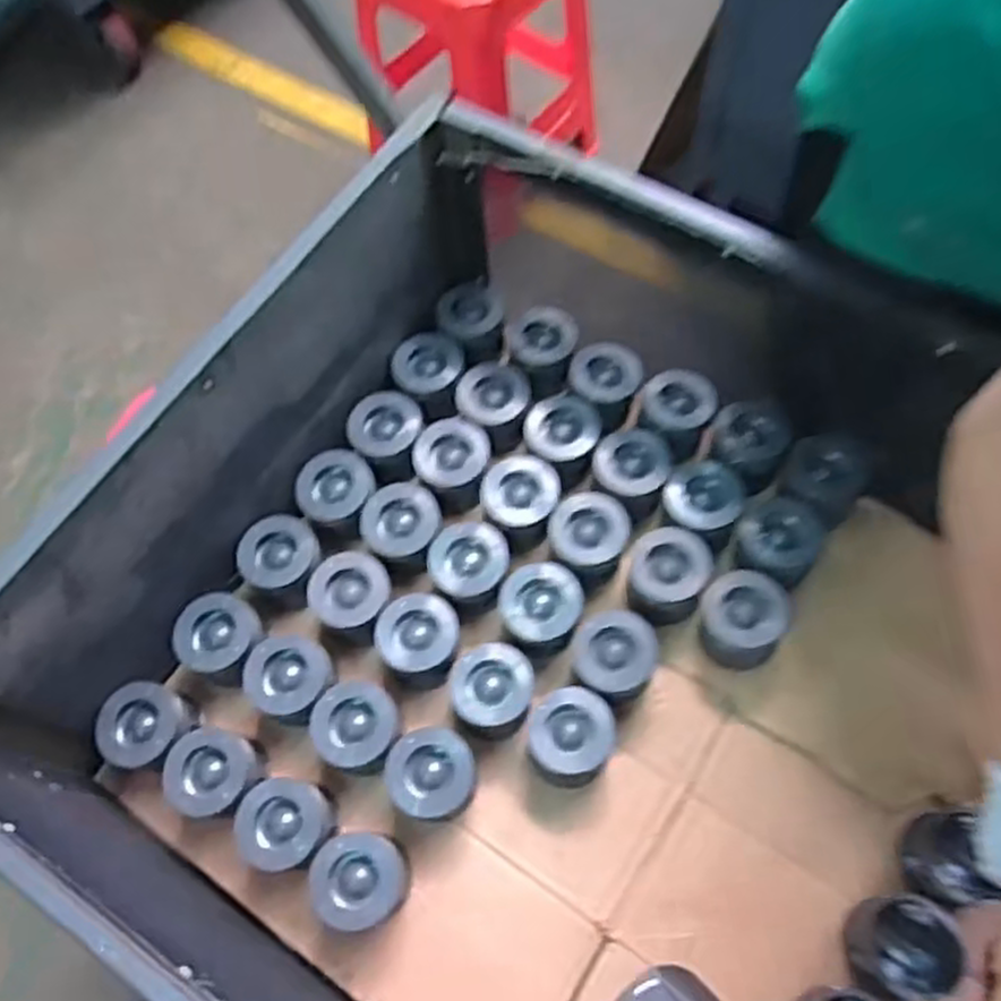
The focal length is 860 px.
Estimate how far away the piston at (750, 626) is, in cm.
92.4
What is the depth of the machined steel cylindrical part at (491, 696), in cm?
91.6
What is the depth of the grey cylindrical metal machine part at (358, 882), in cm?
84.9
